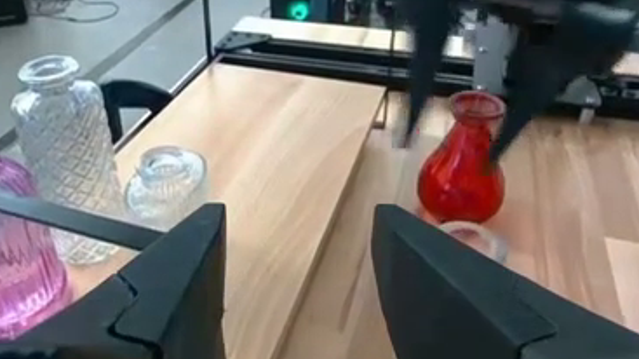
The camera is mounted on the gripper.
Q: If the image were flipped vertically, which would be further left, the red vase seen at 458,176 or the ribbed pink vase seen at 2,269?
A: The ribbed pink vase.
Q: A curtain drawn sideways across the camera's view hides the ribbed pink vase seen at 2,269 sooner than the red vase seen at 458,176. Was it drawn from the right or left?
A: Left.
Q: If each object's y is its pixel distance from the top edge of the image, which is nearer zero, the ribbed pink vase seen at 2,269 or the red vase seen at 458,176?
A: The red vase.
